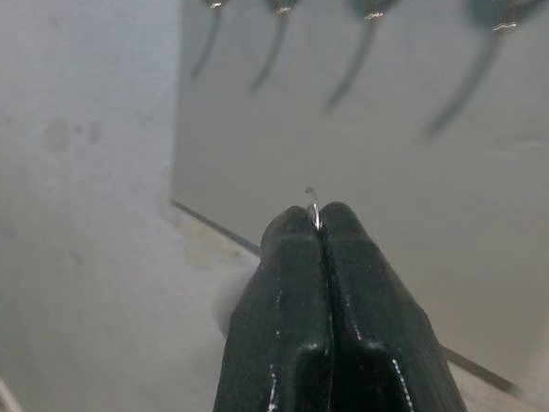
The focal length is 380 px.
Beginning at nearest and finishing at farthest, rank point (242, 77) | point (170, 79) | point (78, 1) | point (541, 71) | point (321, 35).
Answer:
point (541, 71), point (321, 35), point (242, 77), point (170, 79), point (78, 1)

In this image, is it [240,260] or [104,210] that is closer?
[240,260]

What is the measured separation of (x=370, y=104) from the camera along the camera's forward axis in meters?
0.21

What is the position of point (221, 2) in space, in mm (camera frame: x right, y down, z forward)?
(-37, -142, 267)

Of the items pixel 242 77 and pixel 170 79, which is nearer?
pixel 242 77

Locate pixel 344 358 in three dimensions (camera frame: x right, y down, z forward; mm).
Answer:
(11, 24, 60)

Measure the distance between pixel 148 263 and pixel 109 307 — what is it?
0.421 feet

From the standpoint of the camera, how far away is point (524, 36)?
16.3cm

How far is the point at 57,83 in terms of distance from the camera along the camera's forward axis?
456 millimetres

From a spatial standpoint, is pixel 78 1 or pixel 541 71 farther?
pixel 78 1

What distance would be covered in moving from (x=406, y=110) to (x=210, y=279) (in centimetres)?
22.4

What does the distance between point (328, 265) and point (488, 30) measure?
15.8cm

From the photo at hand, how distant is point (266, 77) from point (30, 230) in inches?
21.13

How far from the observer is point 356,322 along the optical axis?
0.06m

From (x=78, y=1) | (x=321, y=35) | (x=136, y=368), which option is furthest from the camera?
(x=136, y=368)

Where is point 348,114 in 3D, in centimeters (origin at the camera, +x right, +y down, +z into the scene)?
(4.3, -5.3, 22.2)

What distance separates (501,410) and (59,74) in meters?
0.52

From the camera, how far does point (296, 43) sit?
235 mm

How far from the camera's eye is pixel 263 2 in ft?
0.80

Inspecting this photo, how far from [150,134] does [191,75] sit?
81mm

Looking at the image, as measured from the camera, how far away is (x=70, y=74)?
0.43 m

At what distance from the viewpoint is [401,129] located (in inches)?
8.03

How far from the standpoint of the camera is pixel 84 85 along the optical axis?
41.8 centimetres
